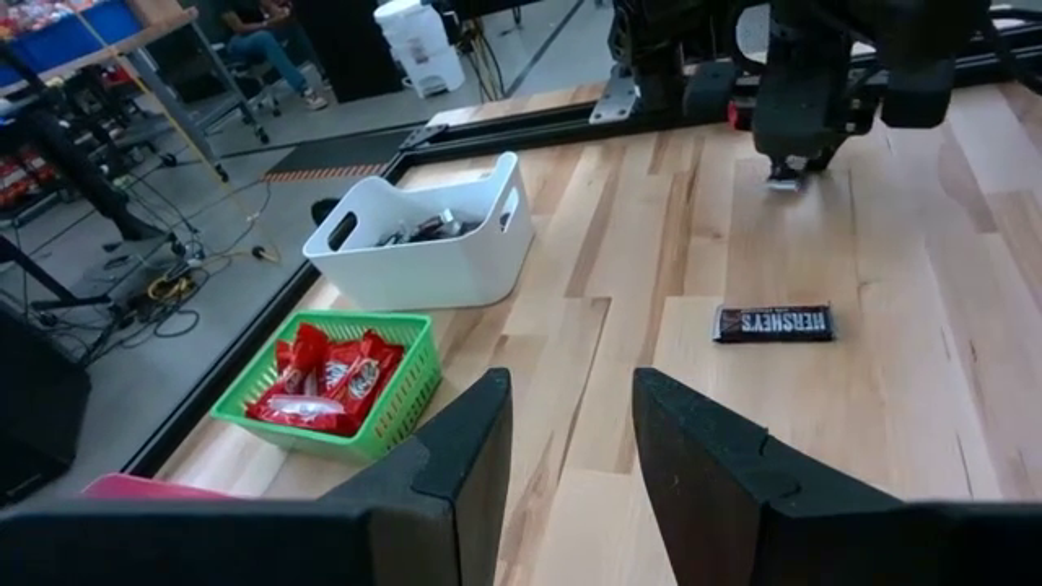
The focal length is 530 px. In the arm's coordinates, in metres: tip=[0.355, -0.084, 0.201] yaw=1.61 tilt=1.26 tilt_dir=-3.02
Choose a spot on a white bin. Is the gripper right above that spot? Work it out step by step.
White bin: at (453, 271)
Going straight down, the gripper lands: below the picture
Offset right in the picture ≈ -0.115 m
Offset up in the picture ≈ 0.290 m
Picture right, in the arm's axes = (cos(yaw), sin(yaw)) = (cos(1.61), sin(1.61)) = (-0.039, 0.999)
Picture up, in the arm's axes = (-sin(yaw), cos(yaw)) = (-0.999, -0.039)
Move = offset right × picture right + offset up × picture up = -0.115 × (-0.039, 0.999) + 0.290 × (-0.999, -0.039) = (-0.285, -0.126) m
New position = tip + move = (0.355, -0.084) + (-0.285, -0.126) = (0.070, -0.210) m
Distance to move = √((-0.285)² + (-0.126)²) = 0.312 m
Lined up (within 0.02 m)? 0.312 ≥ 0.02, so no
